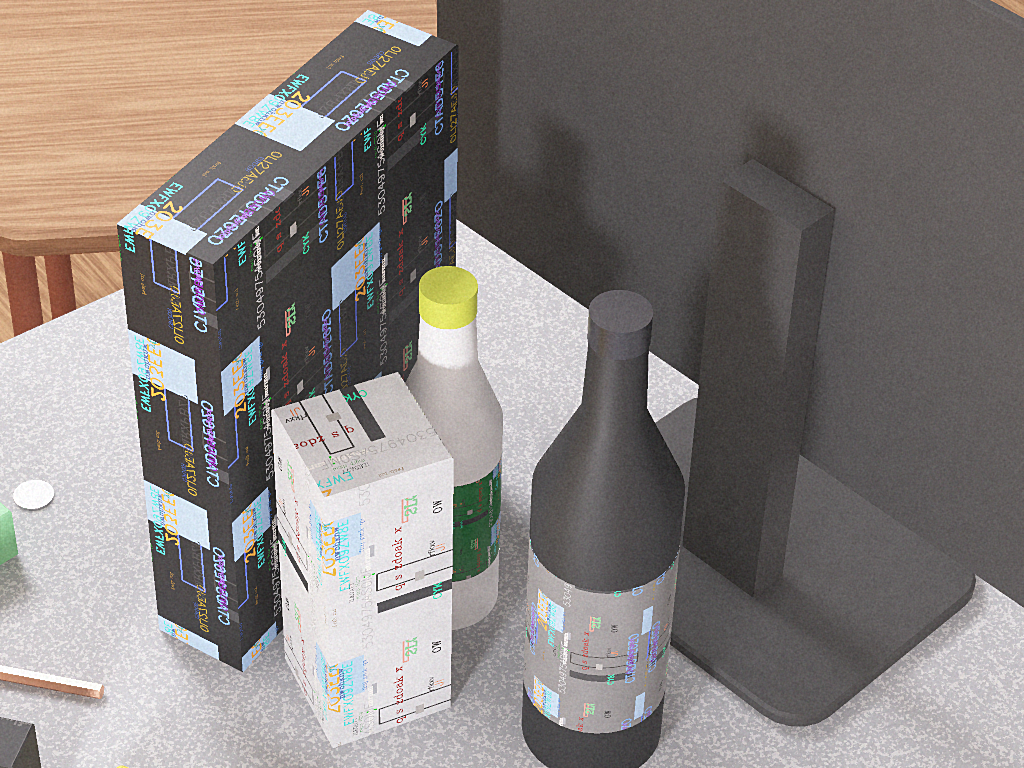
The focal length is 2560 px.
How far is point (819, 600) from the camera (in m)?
1.45
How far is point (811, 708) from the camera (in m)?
1.39
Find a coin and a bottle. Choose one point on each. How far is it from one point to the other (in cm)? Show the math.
Coin: at (33, 495), depth: about 150.6 cm
Bottle: at (603, 560), depth: about 124.8 cm
Difference across the image: about 32.7 cm
Depth difference = 150.6 - 124.8 = 25.8 cm
Total distance = sqrt(difference across the image^2 + depth difference^2) = sqrt(32.7^2 + 25.8^2) = 41.7 cm
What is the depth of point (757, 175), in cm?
129.7
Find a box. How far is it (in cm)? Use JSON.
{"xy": [365, 556], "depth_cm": 128.6}
